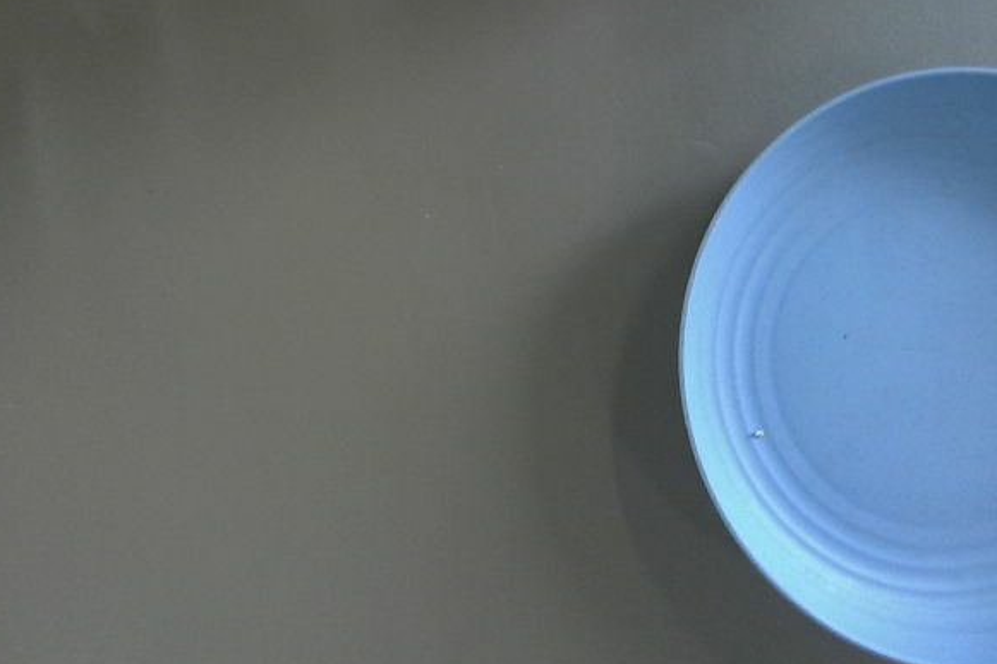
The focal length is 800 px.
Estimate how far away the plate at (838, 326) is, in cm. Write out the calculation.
True size ≈ 20.0 cm
Edges: (838, 98), (838, 632)
Size in pixels = 632 − 98 = 534 px
Depth = focal length × true size ÷ size in pixels = 800 × 20.0 ÷ 534 = 30.0 cm
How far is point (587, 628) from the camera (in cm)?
31.8
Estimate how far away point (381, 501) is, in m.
0.321
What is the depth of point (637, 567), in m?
0.321
